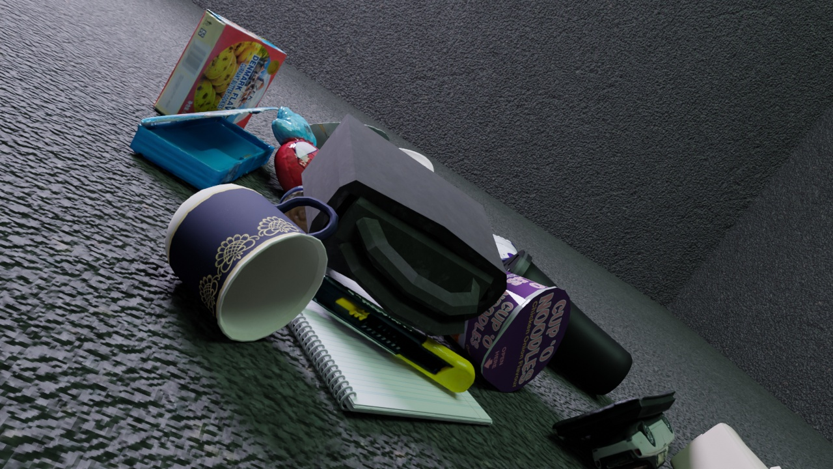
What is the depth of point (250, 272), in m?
0.376
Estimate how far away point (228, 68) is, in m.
0.782
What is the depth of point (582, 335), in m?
0.766
